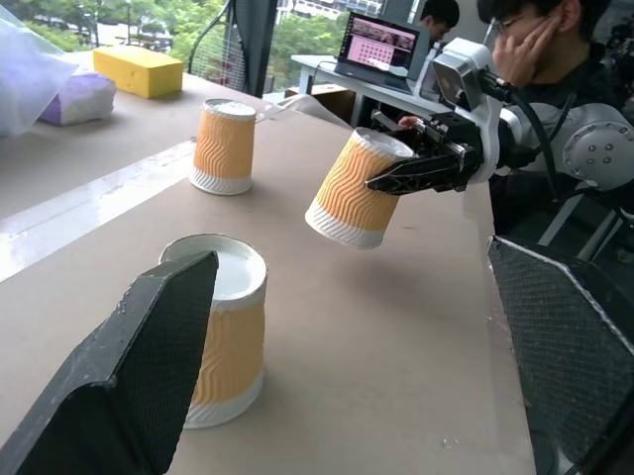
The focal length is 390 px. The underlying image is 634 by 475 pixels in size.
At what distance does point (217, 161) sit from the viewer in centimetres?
40.0

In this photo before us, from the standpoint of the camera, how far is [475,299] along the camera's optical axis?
365 mm

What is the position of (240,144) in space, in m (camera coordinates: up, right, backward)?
(0.096, -0.077, -0.401)

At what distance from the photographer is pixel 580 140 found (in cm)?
35.7

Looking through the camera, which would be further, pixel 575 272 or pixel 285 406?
pixel 285 406

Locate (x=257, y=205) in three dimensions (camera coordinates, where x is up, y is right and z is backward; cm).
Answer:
(3.6, -6.2, -41.8)

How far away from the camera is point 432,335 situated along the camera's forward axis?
0.312 m

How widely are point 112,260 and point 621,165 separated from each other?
44.5 cm

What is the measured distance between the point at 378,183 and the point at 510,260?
0.231 metres

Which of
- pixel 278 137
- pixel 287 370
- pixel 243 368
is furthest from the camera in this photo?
pixel 278 137

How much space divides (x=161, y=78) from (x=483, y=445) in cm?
64.4

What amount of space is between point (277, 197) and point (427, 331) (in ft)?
0.717

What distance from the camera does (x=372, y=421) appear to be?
0.775 ft

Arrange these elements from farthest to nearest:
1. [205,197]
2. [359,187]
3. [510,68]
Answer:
[510,68], [205,197], [359,187]

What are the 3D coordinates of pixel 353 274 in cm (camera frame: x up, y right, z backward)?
(-3.2, 3.3, -35.3)

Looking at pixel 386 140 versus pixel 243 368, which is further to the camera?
pixel 386 140

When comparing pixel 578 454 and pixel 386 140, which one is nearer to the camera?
pixel 578 454

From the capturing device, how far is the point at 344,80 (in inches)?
53.72

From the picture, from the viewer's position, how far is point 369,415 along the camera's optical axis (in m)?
0.239

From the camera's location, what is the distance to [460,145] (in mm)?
322

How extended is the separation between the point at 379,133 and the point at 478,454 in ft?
0.849

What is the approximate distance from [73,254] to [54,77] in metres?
0.252

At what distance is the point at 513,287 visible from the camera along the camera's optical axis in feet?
0.283
